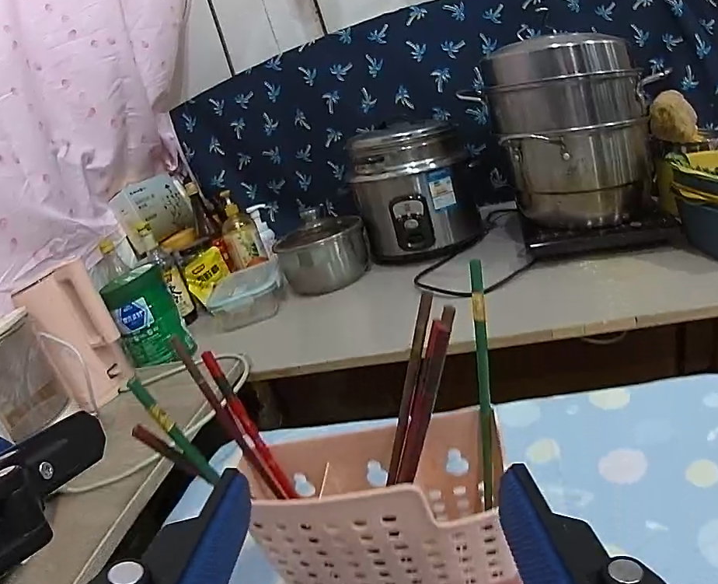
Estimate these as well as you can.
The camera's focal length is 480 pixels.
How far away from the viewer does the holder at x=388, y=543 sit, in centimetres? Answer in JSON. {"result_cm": 27.4}
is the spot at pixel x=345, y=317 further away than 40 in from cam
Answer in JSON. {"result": false}
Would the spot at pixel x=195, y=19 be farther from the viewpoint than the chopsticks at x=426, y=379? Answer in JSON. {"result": true}
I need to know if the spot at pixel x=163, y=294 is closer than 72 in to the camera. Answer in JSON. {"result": true}
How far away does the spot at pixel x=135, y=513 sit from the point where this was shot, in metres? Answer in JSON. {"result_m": 0.450}
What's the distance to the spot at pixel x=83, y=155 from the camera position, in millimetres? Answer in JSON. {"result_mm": 949}
